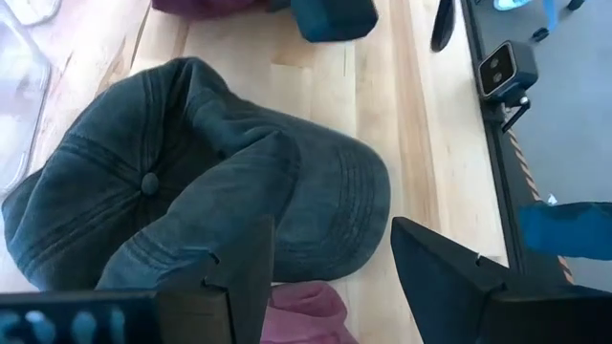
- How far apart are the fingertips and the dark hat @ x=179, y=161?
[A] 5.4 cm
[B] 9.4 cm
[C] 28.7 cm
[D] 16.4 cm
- D
